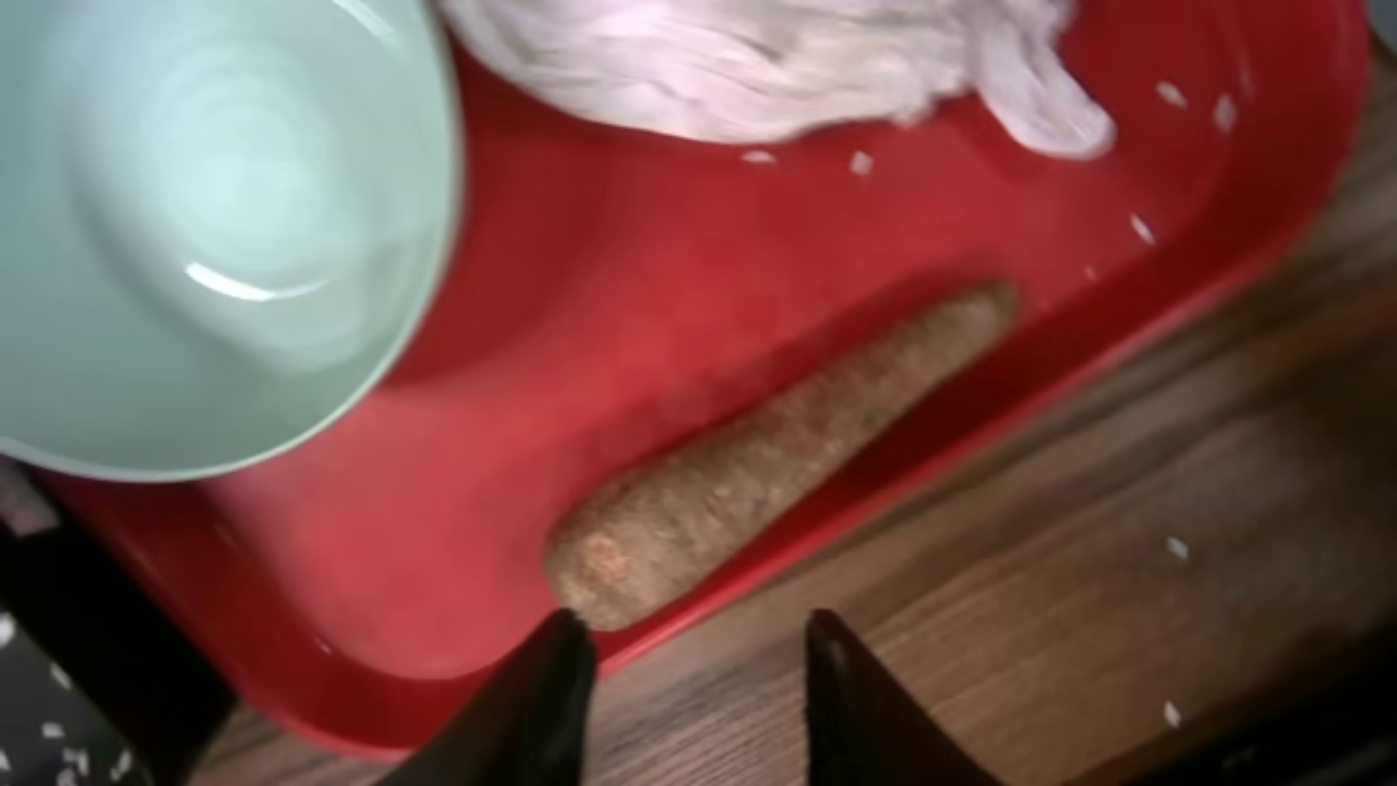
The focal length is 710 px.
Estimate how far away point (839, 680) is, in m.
0.072
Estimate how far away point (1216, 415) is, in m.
0.183
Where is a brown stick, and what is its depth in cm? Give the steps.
Location: (662, 525)
Edge pixels: (559, 596), (1013, 293)
Size in the image = √((1013 − 559)² + (596 − 293)²) = 546 px
Actual size ≈ 12.1 cm
Distance from the camera = focal length × actual size ÷ size in the image = 710 × 12.1 ÷ 546 = 15.7 cm
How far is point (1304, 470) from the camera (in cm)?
18.6
